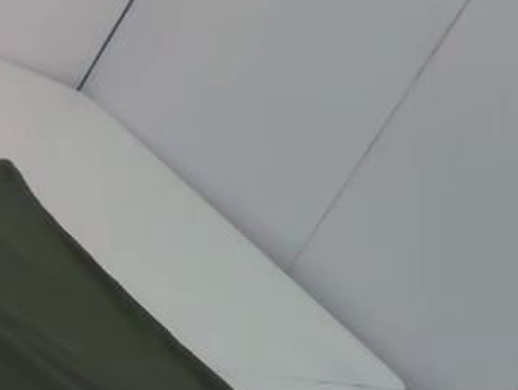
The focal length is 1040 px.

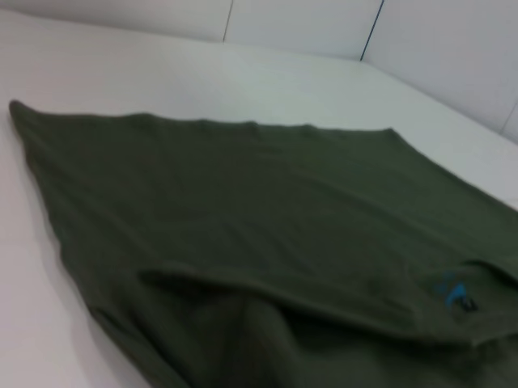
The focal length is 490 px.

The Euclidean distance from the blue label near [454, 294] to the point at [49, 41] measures 59.8 cm.
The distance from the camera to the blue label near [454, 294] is 39.0 cm.
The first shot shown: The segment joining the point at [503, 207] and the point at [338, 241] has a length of 18.1 cm.
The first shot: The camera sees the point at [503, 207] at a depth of 97.5 cm.
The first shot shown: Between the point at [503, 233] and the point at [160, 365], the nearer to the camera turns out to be the point at [160, 365].
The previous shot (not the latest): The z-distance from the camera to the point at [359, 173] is 107.2 cm.
